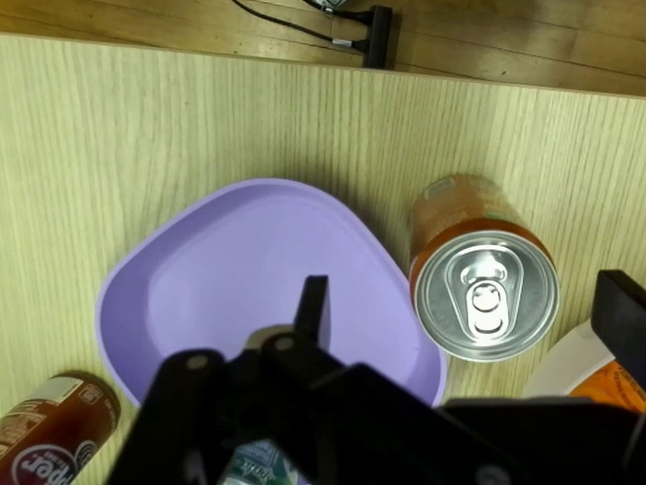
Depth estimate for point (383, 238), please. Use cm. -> About 28.8 cm
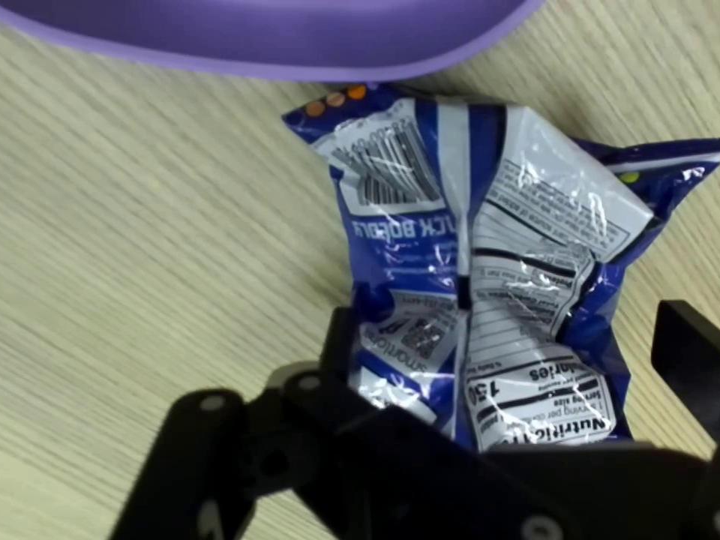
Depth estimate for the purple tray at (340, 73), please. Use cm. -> About 14.4 cm
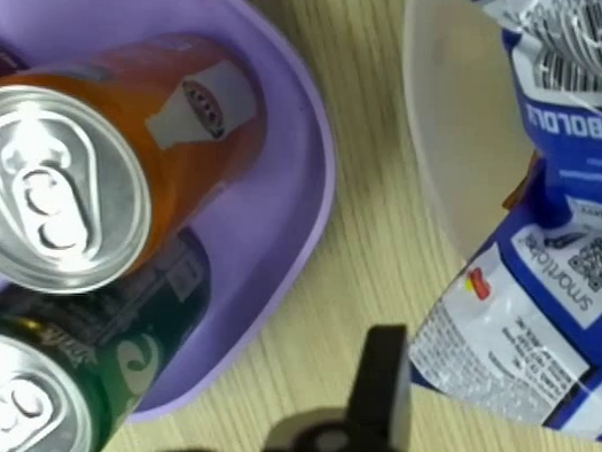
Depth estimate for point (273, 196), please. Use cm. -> About 32.8 cm
